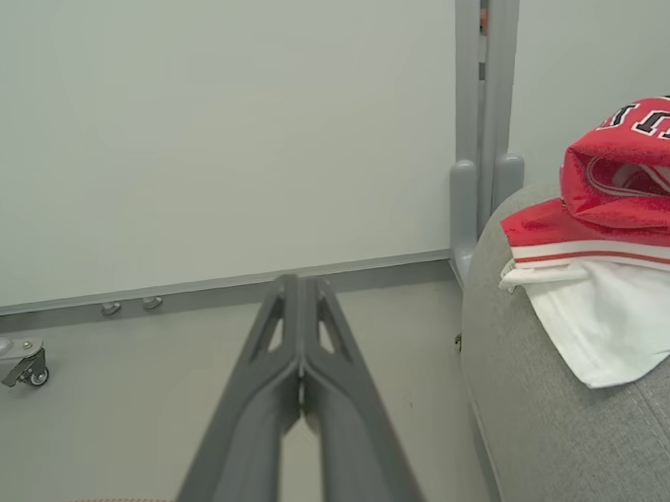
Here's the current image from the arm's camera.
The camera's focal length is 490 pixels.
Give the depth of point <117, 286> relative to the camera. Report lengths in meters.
0.807 m
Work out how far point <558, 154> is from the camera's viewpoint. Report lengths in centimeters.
71.4 cm
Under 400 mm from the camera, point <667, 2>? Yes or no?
no
